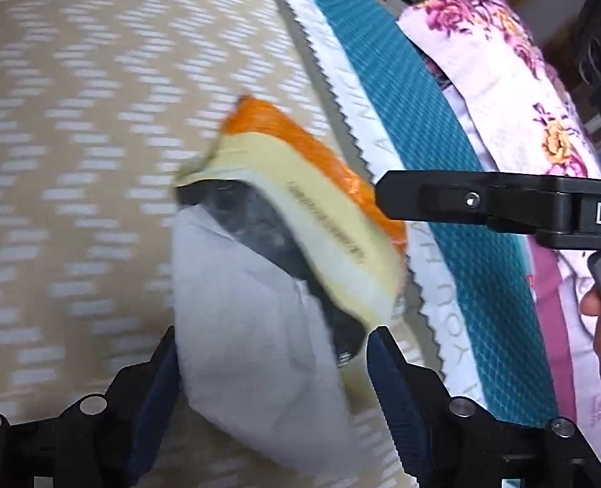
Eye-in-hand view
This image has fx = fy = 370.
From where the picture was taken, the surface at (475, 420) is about 0.071 m away.
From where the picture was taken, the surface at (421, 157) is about 0.294 m away.
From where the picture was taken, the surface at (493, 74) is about 0.641 m away.
